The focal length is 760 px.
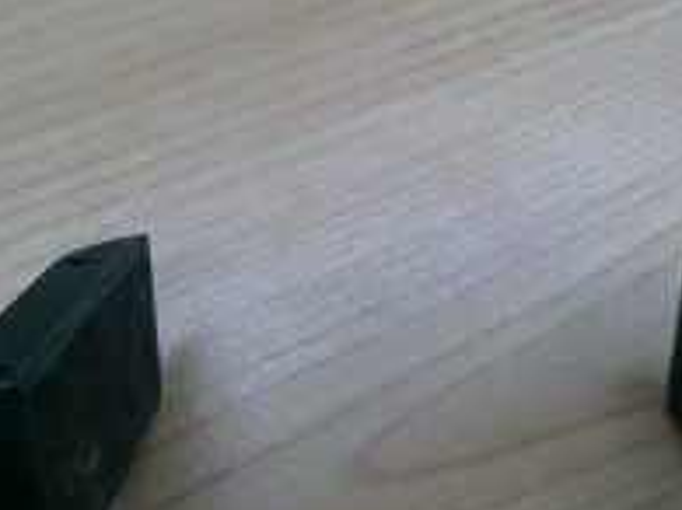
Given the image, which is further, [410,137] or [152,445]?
[410,137]

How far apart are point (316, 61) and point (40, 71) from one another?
4.9 centimetres

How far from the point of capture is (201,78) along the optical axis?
13.4cm

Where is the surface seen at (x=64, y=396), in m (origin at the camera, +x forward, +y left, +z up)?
(0.069, 0.025, -0.013)

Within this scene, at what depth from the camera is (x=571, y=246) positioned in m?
0.117

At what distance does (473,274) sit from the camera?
0.379 ft

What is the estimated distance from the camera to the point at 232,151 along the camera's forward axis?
0.414ft

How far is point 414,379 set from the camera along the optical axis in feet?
0.353

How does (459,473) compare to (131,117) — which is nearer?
(459,473)

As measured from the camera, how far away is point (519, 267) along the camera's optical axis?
11.6cm

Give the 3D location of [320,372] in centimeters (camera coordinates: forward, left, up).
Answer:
(10.8, 0.3, -1.7)

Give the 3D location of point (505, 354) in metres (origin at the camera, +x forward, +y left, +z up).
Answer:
(0.109, -0.024, -0.014)

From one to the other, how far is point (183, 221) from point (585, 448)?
0.068 m

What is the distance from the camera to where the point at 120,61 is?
0.136 meters

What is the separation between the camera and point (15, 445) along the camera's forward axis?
0.063m

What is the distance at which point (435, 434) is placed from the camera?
0.104 metres

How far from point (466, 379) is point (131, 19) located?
0.295 feet

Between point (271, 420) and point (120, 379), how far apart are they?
1.14 inches

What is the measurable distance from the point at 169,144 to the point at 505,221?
57mm

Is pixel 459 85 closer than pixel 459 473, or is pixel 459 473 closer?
pixel 459 473

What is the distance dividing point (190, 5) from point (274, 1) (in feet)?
0.052
